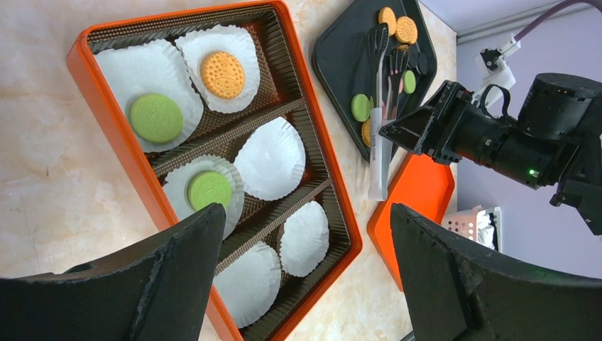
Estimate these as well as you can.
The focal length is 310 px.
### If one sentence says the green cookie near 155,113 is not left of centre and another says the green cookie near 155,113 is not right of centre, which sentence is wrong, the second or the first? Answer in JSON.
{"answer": "the first"}

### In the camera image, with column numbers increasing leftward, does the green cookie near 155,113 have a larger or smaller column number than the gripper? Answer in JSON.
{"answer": "larger"}

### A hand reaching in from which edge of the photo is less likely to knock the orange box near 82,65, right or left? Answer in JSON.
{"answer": "right"}

